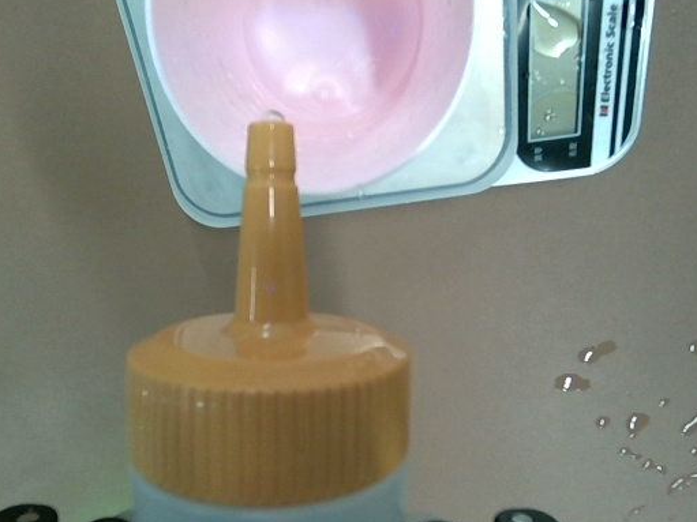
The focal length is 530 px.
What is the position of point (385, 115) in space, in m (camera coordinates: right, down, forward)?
(0.014, -0.057, 0.211)

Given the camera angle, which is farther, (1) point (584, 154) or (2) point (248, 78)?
(1) point (584, 154)

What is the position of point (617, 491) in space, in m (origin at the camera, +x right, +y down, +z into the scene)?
(0.173, 0.149, 0.337)

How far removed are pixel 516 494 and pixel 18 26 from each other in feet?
1.260

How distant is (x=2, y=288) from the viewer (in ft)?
0.974

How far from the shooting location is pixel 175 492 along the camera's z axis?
0.085m

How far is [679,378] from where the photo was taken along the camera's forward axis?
30.0cm

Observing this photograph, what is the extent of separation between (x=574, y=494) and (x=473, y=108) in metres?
0.267

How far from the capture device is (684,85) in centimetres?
23.8

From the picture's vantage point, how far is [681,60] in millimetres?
235

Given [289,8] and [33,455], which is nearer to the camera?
[289,8]

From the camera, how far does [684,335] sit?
0.947 ft

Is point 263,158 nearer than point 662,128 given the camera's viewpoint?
Yes

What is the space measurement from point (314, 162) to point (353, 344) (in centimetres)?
13.7

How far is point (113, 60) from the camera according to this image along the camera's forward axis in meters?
0.243

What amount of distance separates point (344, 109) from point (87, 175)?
5.67 inches

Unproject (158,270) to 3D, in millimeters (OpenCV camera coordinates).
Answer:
(-105, 5, 288)

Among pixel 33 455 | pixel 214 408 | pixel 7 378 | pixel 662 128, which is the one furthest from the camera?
pixel 33 455

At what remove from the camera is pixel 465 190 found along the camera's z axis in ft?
0.736

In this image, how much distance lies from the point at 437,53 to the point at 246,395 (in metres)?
0.163

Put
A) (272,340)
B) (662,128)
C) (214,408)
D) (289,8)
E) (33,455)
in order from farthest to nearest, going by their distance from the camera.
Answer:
(33,455), (662,128), (289,8), (272,340), (214,408)

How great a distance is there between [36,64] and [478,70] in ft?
0.660

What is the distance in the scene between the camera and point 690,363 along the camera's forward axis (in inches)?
11.63
